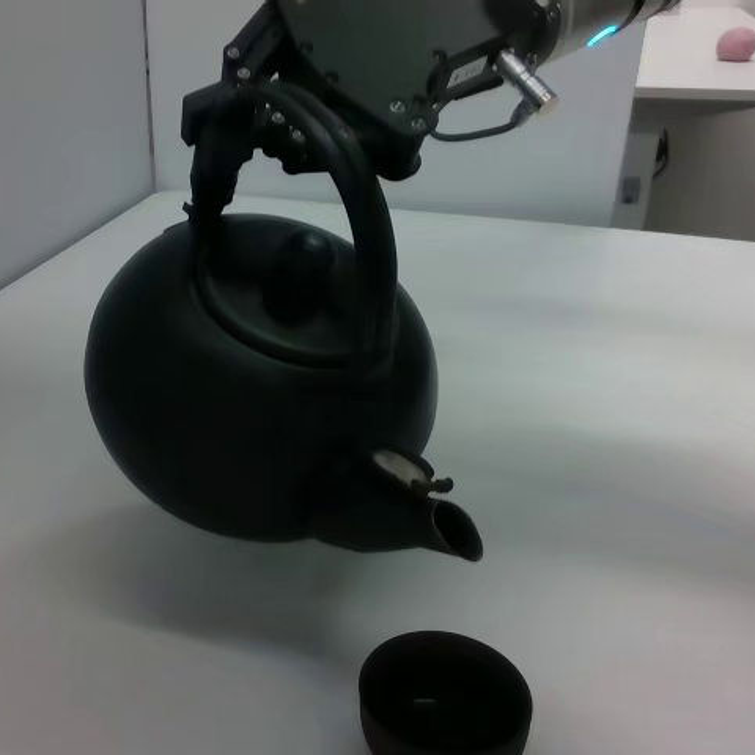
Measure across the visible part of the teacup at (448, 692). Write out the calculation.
True size ~ 5.1 cm
Edge pixels: (359, 692), (530, 692)
Size in pixels = 530 - 359 = 171 px
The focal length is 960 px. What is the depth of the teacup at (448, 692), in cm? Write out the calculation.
Depth = focal length * true size / size in pixels = 960 * 5.1 / 171 = 28.6 cm
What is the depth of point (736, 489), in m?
0.438
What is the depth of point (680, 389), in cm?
52.4
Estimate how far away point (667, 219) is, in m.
1.822
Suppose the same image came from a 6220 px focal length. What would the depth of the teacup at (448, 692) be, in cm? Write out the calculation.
Depth = focal length * true size / size in pixels = 6220 * 5.1 / 171 = 185.5 cm
